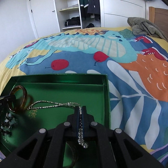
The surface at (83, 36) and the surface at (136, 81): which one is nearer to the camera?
The surface at (136, 81).
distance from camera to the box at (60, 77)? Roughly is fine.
About 7 inches.
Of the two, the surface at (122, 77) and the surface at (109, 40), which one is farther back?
The surface at (109, 40).
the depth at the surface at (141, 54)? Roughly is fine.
About 10 inches.
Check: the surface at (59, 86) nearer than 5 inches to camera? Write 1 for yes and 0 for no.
0
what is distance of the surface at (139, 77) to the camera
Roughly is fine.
About 7 inches.
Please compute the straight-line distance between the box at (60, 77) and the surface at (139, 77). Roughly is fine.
About 8 inches.
